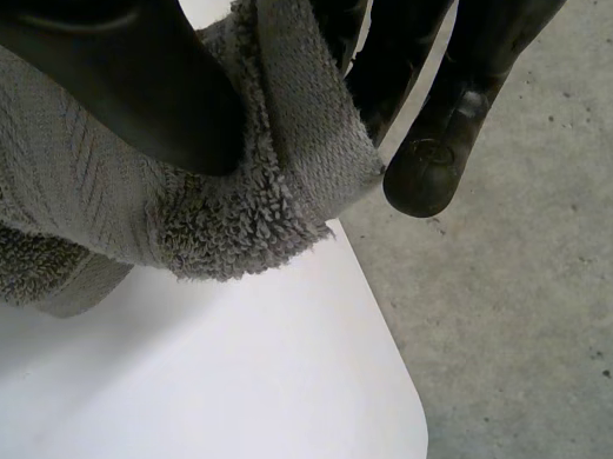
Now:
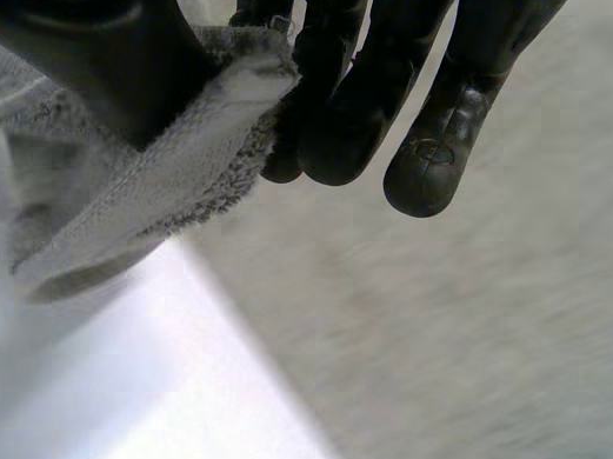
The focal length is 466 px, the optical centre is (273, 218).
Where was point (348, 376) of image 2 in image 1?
[435, 269]
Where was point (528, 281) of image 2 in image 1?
out of view
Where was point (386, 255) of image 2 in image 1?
[512, 143]
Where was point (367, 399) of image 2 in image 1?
[450, 298]
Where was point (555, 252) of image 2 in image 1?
out of view
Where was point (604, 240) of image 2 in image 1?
out of view
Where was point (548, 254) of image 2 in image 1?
out of view
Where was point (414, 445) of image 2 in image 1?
[491, 355]
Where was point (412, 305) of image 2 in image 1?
[529, 204]
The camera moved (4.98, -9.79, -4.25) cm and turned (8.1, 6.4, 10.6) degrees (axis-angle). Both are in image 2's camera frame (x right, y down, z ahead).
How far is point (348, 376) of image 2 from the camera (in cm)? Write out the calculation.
Same point in image 1: (435, 269)
Lens distortion: small
Without the rotation = (435, 269) rotated by (-8.1, -6.4, -10.6) degrees = (394, 308)
Parallax in y = 308 - 376 = -68 px
Pixels from centre = 308 - 218 = 90 px
Depth = (focal length * move down - pixels from centre * move ahead) / parallax = (466 * (-9.79) - 90 * (-4.25)) / (-68) = (-4562.14 - (-382.5)) / (-68) = -4179.64 / (-68) = 61.5 cm
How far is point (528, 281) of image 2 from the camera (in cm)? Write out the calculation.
Same point in image 1: out of view, so can't triangulate
Depth by eye ≈ 55.1 cm
